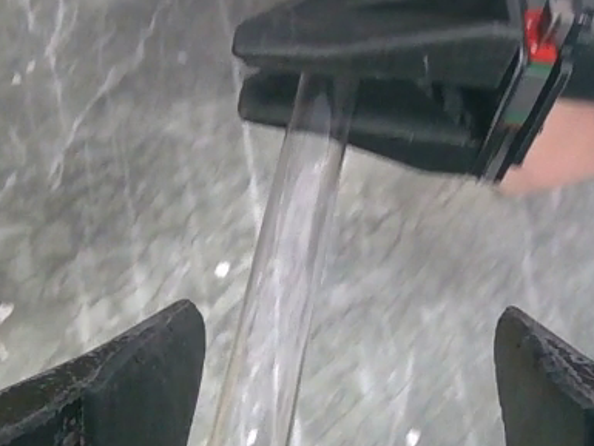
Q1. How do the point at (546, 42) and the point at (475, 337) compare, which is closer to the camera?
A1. The point at (546, 42) is nearer.

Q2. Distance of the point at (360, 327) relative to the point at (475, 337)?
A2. Around 0.096 metres, point to point.

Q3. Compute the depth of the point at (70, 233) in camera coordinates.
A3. Roughly 0.354 metres.

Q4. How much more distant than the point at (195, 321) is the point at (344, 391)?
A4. 0.255 metres more distance.

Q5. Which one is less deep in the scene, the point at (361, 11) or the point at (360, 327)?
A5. The point at (361, 11) is closer to the camera.

